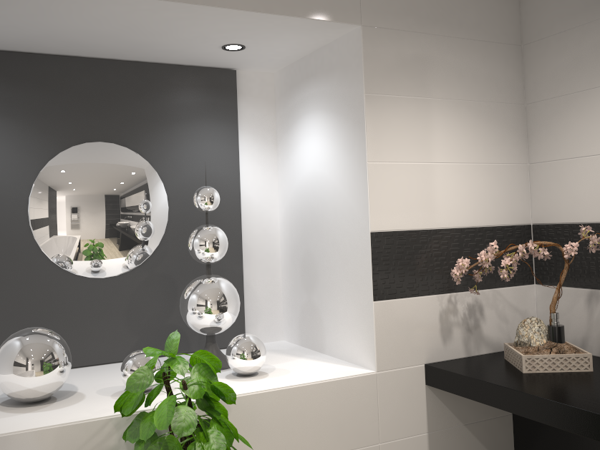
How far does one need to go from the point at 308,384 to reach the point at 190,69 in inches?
63.6

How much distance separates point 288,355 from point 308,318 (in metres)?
0.21

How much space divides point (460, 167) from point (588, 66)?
2.20 ft

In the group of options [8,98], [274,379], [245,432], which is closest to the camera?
[245,432]

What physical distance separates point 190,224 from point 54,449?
1292mm

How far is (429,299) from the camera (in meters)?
2.68

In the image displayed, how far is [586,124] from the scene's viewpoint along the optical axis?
2682 mm

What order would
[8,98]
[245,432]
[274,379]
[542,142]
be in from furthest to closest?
1. [542,142]
2. [8,98]
3. [274,379]
4. [245,432]

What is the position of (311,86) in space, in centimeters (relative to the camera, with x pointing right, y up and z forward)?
(6, 65, 294)

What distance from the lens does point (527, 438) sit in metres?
2.81

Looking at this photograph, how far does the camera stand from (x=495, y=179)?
2.87m

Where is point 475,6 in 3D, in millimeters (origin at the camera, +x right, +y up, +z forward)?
(791, 987, 2835)

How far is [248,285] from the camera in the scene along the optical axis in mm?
3223

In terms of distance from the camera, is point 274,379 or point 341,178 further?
point 341,178

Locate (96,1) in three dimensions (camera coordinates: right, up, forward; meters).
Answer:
(-0.71, 0.78, 2.16)

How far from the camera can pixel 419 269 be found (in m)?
2.66

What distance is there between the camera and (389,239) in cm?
260

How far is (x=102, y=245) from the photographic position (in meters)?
2.83

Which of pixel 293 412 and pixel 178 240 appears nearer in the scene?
pixel 293 412

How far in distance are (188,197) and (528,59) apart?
68.0 inches

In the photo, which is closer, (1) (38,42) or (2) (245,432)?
(2) (245,432)

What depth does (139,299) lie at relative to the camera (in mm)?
2946

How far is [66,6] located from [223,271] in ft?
4.74
